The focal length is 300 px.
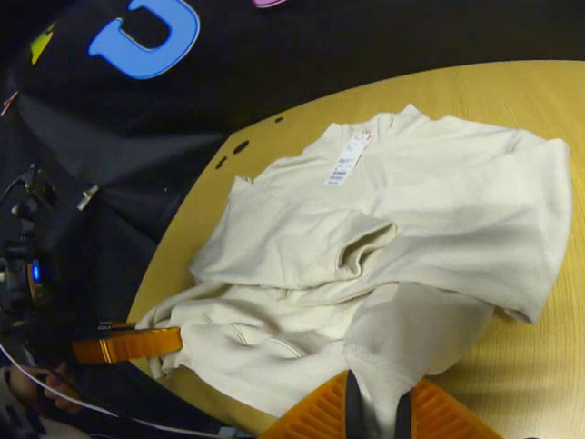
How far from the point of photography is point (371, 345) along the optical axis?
124 mm

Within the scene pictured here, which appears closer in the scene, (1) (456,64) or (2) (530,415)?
(2) (530,415)

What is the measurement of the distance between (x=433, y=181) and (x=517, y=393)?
0.259m

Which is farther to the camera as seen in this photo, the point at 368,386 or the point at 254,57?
the point at 254,57

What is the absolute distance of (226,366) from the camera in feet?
0.667

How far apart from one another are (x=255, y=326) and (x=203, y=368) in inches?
2.60

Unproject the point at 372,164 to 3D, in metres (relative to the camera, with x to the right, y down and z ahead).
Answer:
(0.110, -0.090, 0.397)

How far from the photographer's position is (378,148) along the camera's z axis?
16.41 inches

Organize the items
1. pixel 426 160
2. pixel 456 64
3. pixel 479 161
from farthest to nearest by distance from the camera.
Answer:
1. pixel 456 64
2. pixel 426 160
3. pixel 479 161

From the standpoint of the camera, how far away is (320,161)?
48.0cm

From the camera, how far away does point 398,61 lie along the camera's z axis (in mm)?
503

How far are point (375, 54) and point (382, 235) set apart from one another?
471 millimetres

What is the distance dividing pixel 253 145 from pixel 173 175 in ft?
1.268

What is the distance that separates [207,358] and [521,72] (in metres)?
0.715

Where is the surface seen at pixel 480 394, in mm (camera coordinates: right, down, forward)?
(127, 145, 141)

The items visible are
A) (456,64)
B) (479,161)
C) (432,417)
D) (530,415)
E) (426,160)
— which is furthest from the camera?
(456,64)

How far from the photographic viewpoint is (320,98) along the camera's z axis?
720 mm

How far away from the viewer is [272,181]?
51.7cm

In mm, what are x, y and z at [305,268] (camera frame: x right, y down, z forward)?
(12, 55, 289)

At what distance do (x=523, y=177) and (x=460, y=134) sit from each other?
5.62 inches

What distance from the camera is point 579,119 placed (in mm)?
236

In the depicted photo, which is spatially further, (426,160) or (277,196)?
(277,196)

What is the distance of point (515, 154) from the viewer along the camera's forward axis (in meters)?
0.237
